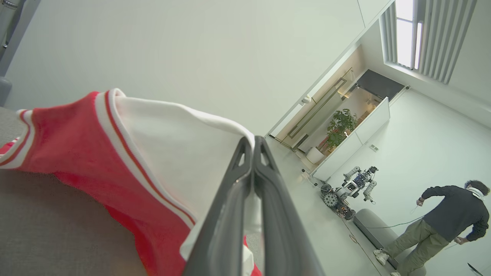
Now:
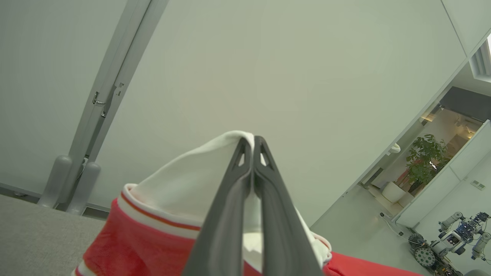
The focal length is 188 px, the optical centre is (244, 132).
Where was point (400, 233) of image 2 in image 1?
[315, 184]
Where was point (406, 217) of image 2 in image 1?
[321, 173]
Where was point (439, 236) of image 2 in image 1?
[342, 184]
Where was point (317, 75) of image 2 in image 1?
[244, 18]
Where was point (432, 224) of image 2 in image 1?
[339, 176]
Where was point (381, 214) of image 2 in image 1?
[302, 170]
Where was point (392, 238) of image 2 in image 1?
[309, 188]
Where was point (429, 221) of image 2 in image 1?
[337, 175]
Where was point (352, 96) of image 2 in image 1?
[273, 44]
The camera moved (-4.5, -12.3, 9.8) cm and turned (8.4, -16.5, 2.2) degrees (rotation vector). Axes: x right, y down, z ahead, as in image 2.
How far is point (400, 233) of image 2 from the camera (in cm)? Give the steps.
In image 1: (315, 184)
Lens distortion: too large to triangulate
Depth ≈ 254.1 cm
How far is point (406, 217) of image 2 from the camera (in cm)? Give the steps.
In image 1: (321, 173)
Lens distortion: too large to triangulate
Depth ≈ 259.4 cm
